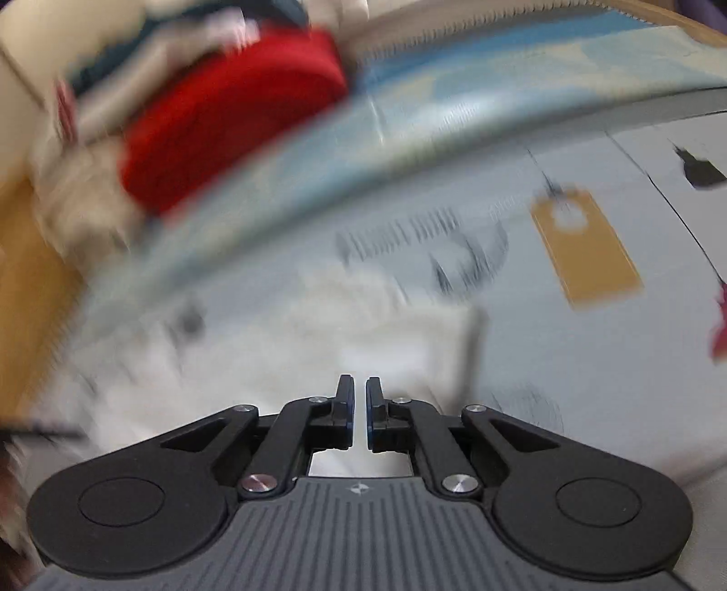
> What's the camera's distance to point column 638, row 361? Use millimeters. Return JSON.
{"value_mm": 151}
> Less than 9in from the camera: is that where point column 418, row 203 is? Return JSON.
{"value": false}
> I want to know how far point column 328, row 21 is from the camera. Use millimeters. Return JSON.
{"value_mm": 795}
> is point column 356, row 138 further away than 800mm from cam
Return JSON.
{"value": false}
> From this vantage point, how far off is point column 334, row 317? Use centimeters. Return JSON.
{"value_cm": 29.5}
